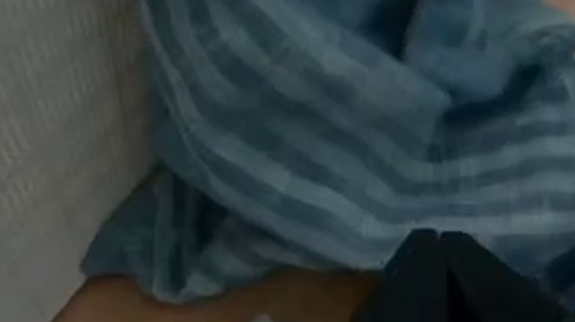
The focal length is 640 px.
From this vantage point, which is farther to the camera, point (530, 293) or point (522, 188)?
point (522, 188)

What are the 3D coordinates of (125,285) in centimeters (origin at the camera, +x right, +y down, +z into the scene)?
(-7.3, 5.7, 31.1)

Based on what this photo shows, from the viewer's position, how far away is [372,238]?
0.226m

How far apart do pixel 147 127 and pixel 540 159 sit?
0.170 meters

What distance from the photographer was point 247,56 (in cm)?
19.9

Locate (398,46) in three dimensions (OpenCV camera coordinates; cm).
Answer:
(4.0, -4.1, 22.6)

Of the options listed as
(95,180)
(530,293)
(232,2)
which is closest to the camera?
(530,293)

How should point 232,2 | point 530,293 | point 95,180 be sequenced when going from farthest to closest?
1. point 95,180
2. point 232,2
3. point 530,293

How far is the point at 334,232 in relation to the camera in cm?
22.5

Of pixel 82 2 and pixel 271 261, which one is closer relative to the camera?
pixel 82 2

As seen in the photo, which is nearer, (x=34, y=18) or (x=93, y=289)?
(x=34, y=18)

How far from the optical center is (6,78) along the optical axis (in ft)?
0.671

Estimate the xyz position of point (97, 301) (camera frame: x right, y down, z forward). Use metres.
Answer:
(-0.084, 0.063, 0.306)

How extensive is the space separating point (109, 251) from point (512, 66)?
0.619 feet

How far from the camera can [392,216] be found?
229 millimetres

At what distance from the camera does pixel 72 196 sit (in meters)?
0.264

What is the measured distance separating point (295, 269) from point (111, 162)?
9.8cm

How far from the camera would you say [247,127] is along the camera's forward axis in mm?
218

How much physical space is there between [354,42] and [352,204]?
5.8 cm

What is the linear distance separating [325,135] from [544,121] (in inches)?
3.36

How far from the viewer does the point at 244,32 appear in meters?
0.197

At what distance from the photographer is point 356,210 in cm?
22.7

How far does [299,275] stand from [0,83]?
0.161 m
